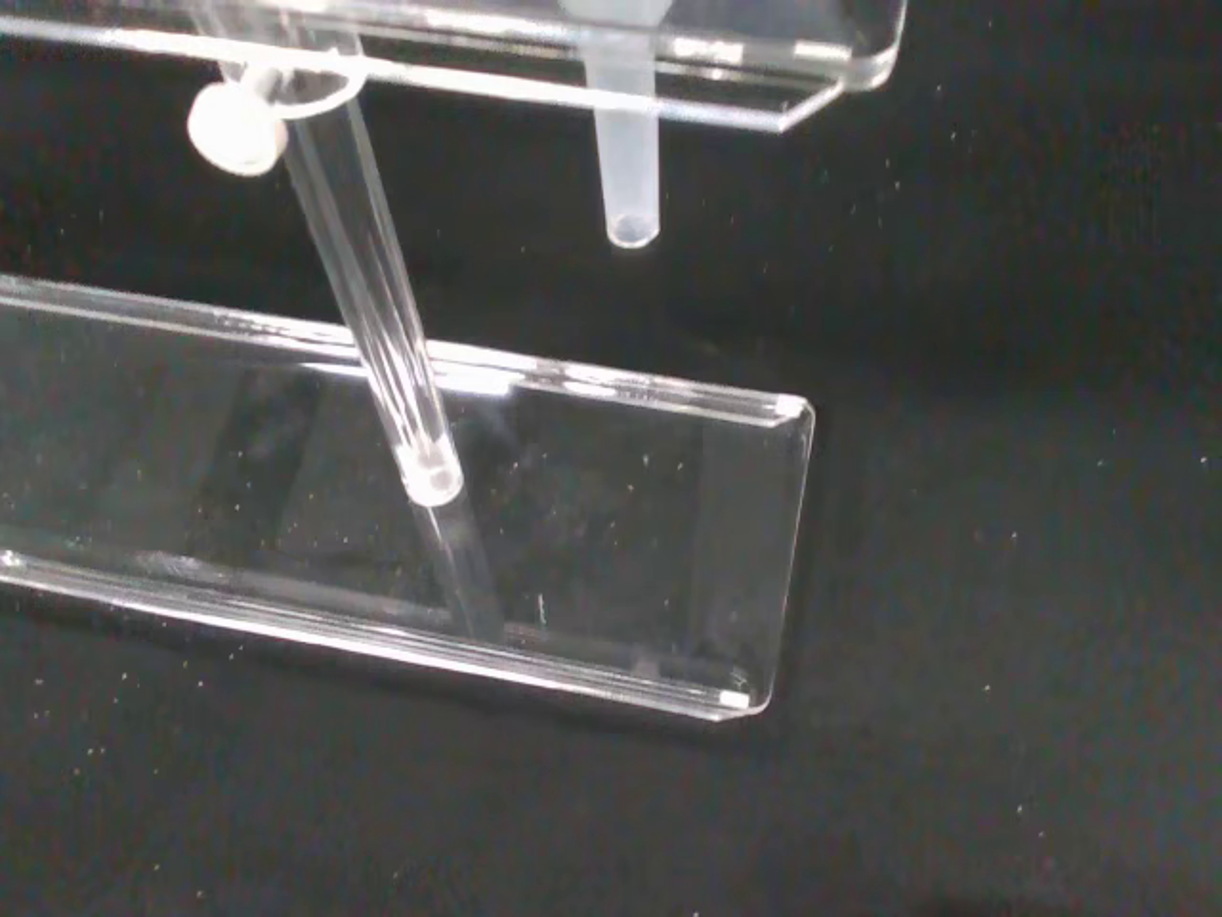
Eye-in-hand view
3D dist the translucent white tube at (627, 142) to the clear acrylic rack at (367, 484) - 15.5 centimeters
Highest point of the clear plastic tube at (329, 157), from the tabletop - 13.4 centimeters
